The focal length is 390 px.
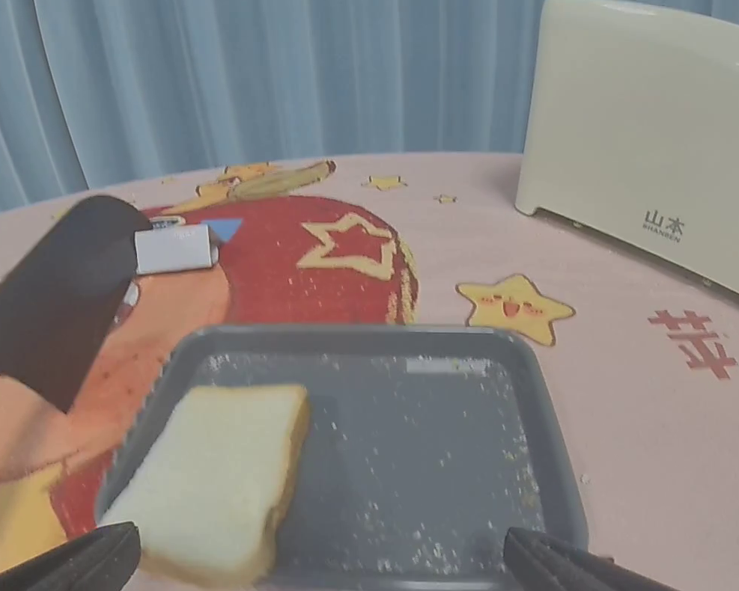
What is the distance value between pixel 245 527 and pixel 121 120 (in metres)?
1.083

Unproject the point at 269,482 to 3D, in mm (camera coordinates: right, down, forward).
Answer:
(-29, 56, 105)

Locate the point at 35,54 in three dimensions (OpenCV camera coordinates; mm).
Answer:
(-798, -637, 676)

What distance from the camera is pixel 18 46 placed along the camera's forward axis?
0.643 m

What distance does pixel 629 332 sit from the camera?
185mm

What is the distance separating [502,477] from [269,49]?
92.9cm

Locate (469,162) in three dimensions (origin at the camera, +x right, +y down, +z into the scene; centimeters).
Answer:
(10.9, -14.3, 41.0)

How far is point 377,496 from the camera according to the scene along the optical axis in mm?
117

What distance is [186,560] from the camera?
0.082 meters

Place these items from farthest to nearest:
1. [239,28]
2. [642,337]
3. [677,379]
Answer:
[239,28] > [642,337] > [677,379]

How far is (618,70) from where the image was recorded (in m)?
0.202

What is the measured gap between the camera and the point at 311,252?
0.842 feet

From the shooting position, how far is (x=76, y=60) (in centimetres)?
70.8

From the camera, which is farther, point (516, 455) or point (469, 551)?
point (516, 455)

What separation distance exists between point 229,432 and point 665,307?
0.789 feet

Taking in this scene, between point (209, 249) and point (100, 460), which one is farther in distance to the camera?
point (209, 249)

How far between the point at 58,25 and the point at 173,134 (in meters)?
0.405

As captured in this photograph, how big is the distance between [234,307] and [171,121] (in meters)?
0.883

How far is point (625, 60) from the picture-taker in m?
0.195

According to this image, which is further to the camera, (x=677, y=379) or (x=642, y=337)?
(x=642, y=337)

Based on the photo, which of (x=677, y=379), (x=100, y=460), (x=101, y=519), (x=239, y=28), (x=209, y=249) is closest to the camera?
(x=101, y=519)

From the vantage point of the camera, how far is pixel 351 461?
0.128 m

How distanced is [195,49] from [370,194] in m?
0.772
